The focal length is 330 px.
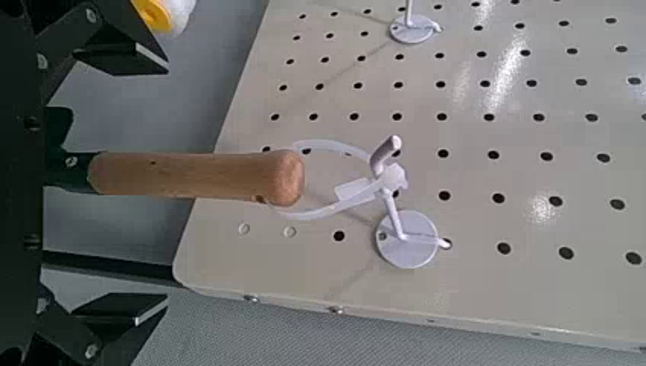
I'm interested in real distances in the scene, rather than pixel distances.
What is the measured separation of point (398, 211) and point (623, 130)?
14.1cm

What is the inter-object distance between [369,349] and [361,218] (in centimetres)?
7.5

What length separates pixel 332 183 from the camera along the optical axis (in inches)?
8.08

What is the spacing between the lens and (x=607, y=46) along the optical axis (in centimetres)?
22.1

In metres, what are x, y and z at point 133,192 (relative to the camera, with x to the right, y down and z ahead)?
(-0.077, 0.003, 0.132)

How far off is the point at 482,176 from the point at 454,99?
0.197ft

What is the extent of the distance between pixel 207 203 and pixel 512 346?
0.195 metres

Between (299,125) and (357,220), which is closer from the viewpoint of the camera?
(357,220)

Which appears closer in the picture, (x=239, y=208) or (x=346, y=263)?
(x=346, y=263)

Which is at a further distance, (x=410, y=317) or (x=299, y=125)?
(x=299, y=125)

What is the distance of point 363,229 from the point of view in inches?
7.38

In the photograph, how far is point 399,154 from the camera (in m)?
0.208

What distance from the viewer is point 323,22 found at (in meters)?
0.285

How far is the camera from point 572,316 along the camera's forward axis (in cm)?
15.1

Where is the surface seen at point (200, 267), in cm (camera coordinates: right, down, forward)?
(-7.2, 4.8, 19.2)

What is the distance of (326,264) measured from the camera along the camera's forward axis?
0.595 ft

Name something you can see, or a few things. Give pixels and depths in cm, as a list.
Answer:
- white hook [399,229]: 16.7 cm
- handle [191,174]: 12.1 cm

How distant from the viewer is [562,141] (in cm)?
19.4
